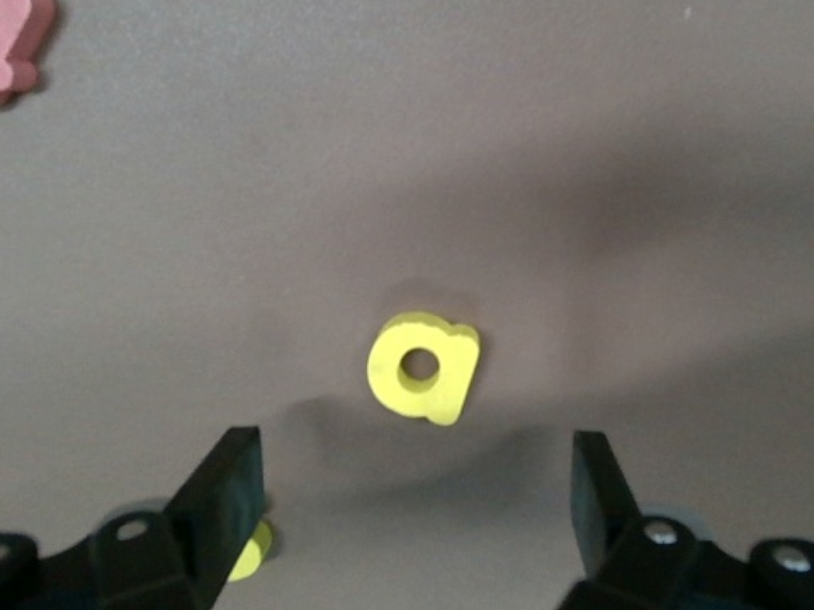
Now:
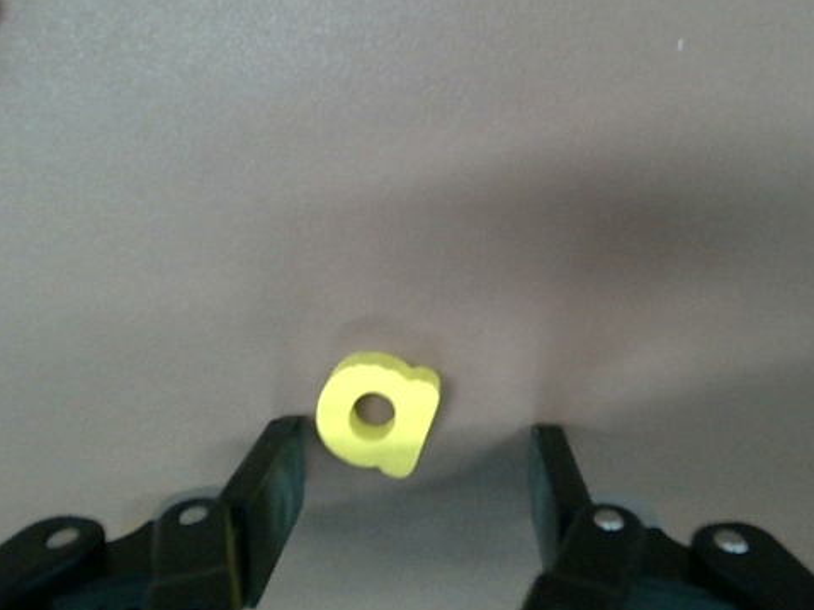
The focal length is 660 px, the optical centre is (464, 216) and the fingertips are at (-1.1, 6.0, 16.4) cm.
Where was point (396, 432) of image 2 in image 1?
[441, 384]
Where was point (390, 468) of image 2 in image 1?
[436, 417]
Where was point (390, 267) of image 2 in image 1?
[428, 233]
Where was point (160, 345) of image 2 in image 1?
[220, 315]
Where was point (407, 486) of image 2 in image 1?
[451, 436]
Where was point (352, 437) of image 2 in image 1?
[401, 390]
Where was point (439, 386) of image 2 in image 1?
[478, 340]
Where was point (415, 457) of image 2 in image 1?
[459, 406]
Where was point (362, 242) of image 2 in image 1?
[402, 210]
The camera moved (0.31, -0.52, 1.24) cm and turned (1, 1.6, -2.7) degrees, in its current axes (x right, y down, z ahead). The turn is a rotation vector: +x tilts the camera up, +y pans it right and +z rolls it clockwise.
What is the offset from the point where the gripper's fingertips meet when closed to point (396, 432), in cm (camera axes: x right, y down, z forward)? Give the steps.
In image 1: (441, 384)
Lens distortion: small
Corrected for the turn = (441, 384) rotated by (-1, -1.6, 2.7) degrees = (414, 395)
Disparity in y = 395 - 432 = -37 px
Pixels from centre = 395 - 216 = 179 px
Depth = (focal length * move down - pixels from centre * move ahead) / disparity = (660 * (-0.52) - 179 * 1.24) / (-37) = (-343.2 - 221.96) / (-37) = -565.16 / (-37) = 15.3 cm
Right of the camera = (x - centre x) * depth / focal length = (396 - 464) * 15.3 / 660 = -1.6 cm
Down from the camera = (y - centre y) * depth / focal length = (432 - 216) * 15.3 / 660 = 5.0 cm
From the fingertips = (right, down, depth) - fingertips = (-1.6, 5.0, 15.3) - (-1.1, 6.0, 16.4) = (-0.5, -1.0, -1.1) cm
Would the fingertips close on that exact spot? maybe
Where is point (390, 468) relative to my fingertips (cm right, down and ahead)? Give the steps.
In image 1: (436, 417)
Lens distortion: small
Corrected for the turn = (436, 417) rotated by (-1, -1.6, 2.7) degrees = (408, 428)
Disparity in y = 428 - 468 = -40 px
Pixels from centre = 428 - 216 = 212 px
Depth = (focal length * move down - pixels from centre * move ahead) / disparity = (660 * (-0.52) - 212 * 1.24) / (-40) = (-343.2 - 262.88) / (-40) = -606.08 / (-40) = 15.2 cm
Right of the camera = (x - centre x) * depth / focal length = (390 - 464) * 15.2 / 660 = -1.7 cm
Down from the camera = (y - centre y) * depth / focal length = (468 - 216) * 15.2 / 660 = 5.8 cm
From the fingertips = (right, down, depth) - fingertips = (-1.7, 5.8, 15.2) - (-1.1, 6.0, 16.4) = (-0.6, -0.2, -1.2) cm
Would the fingertips close on that exact spot? yes
